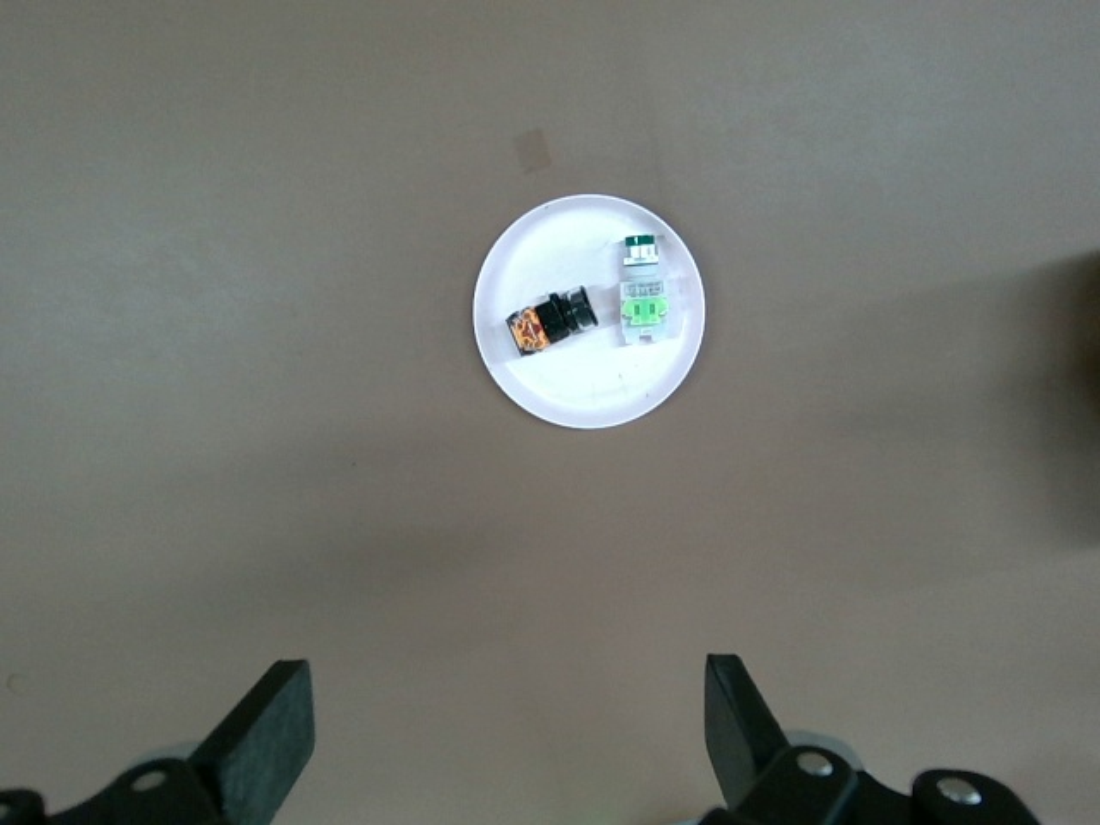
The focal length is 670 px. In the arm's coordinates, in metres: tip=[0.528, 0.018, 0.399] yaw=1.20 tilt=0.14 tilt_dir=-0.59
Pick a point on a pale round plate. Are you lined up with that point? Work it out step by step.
Pale round plate: at (590, 382)
Going straight down, the gripper lands at: (558, 386)
Gap right in the image ≈ 0.028 m
Gap up in the image ≈ 0.003 m
Image right, in the arm's axes = (cos(yaw), sin(yaw)) = (cos(1.20), sin(1.20)) = (0.362, 0.932)
Image up, in the arm's axes = (-sin(yaw), cos(yaw)) = (-0.932, 0.362)
Move = gap right × image right + gap up × image up = 0.028 × (0.362, 0.932) + 0.003 × (-0.932, 0.362) = (0.007, 0.027) m
Target = tip + move = (0.528, 0.018) + (0.007, 0.027) = (0.535, 0.045) m
Distance to move = √(0.007² + 0.027²) = 0.028 m
Lined up (within 0.02 m)? 0.028 ≥ 0.02, so no
